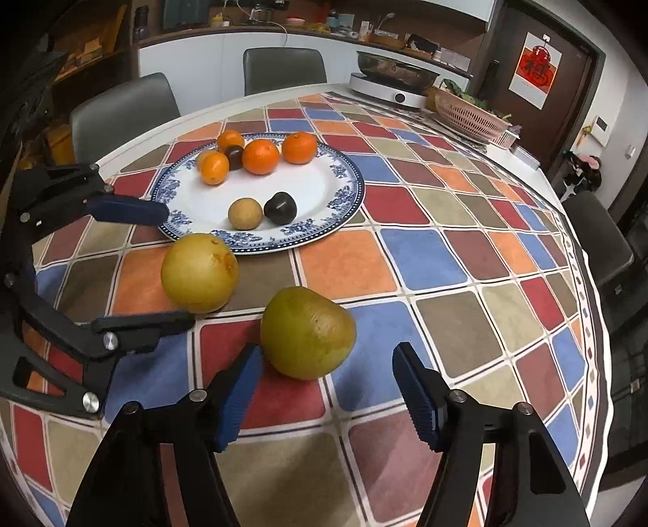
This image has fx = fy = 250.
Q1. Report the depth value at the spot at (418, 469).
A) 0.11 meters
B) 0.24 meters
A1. A

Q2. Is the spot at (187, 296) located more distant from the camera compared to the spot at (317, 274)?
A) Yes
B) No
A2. B

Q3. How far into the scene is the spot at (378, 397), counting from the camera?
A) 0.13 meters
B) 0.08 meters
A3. A

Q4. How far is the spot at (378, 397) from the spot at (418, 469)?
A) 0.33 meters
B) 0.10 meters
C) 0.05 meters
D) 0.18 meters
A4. C

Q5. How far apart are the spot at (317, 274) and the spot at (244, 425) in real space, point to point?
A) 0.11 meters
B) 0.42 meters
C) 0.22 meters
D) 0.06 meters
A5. A

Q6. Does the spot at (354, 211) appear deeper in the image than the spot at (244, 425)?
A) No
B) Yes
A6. B

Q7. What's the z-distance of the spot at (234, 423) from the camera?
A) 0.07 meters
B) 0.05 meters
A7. A

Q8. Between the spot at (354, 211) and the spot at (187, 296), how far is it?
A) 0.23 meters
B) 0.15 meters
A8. B

